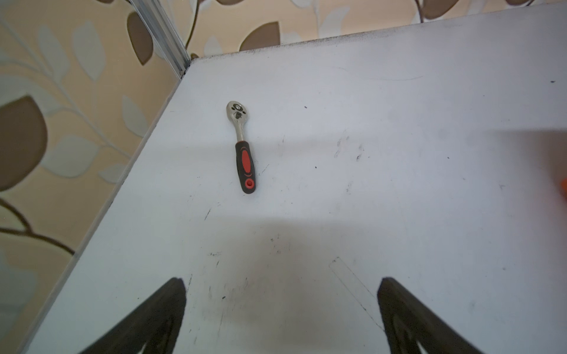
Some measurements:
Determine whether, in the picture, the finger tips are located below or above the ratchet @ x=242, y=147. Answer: below
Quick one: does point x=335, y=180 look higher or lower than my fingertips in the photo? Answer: higher
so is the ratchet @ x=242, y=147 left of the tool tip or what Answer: yes
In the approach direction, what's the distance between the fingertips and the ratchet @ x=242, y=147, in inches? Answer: 6.8
